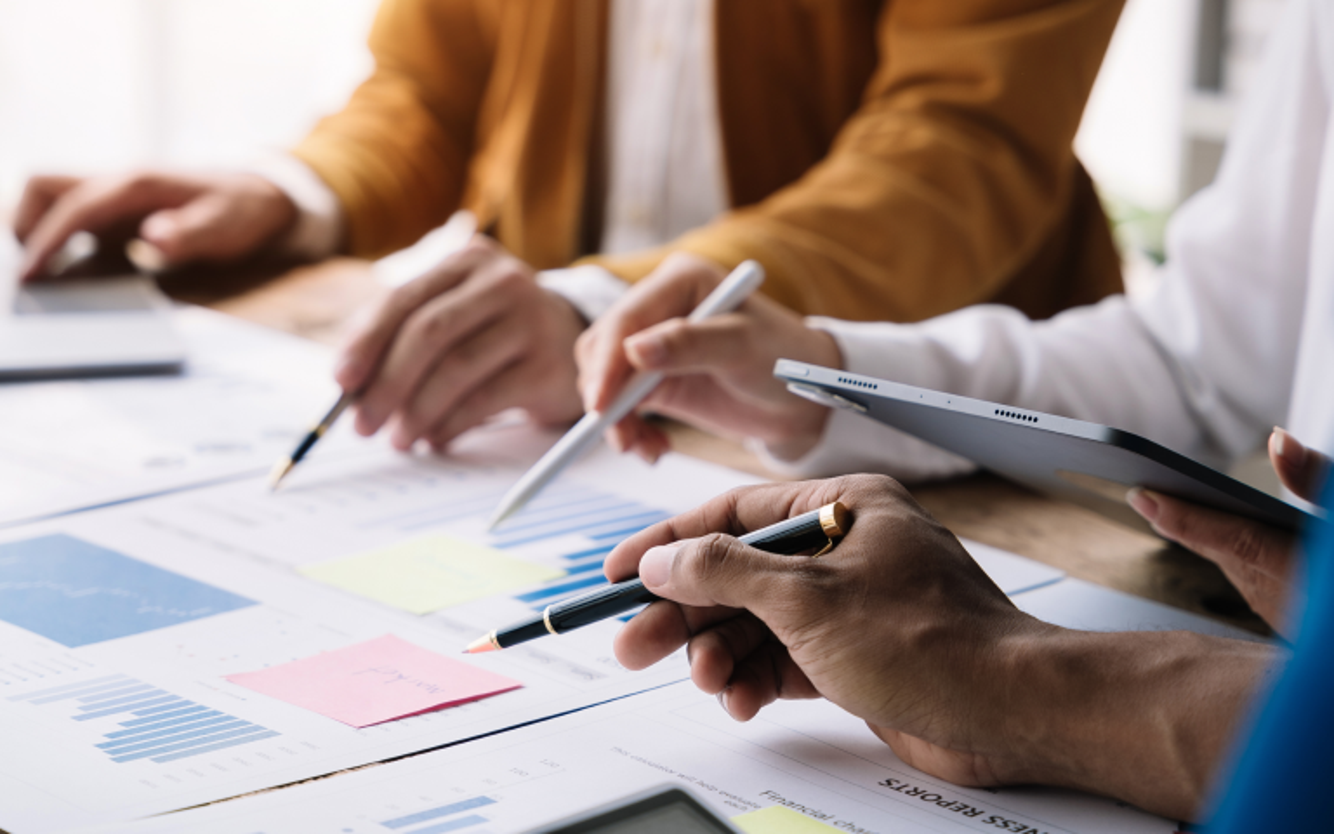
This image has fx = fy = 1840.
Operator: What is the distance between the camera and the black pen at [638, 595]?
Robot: I'd estimate 59.2 centimeters.
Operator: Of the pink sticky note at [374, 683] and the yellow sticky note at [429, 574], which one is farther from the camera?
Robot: The yellow sticky note sits farther back.
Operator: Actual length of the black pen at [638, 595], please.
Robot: It comes to about 13.1 centimeters.
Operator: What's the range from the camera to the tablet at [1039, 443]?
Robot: That's 60.0 centimeters.
